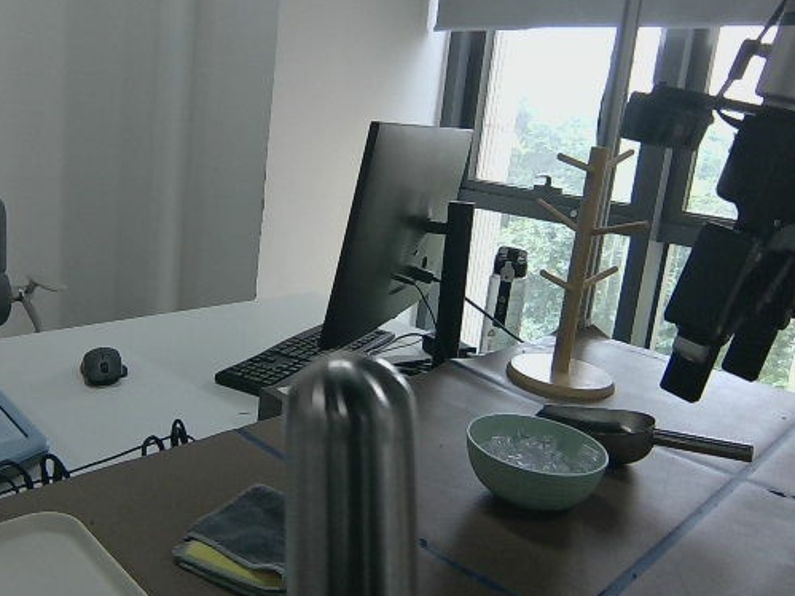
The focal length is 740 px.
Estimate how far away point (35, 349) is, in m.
1.276
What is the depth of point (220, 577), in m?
0.560
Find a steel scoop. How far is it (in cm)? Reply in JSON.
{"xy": [626, 432], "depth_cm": 79.9}
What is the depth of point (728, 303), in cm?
38.0
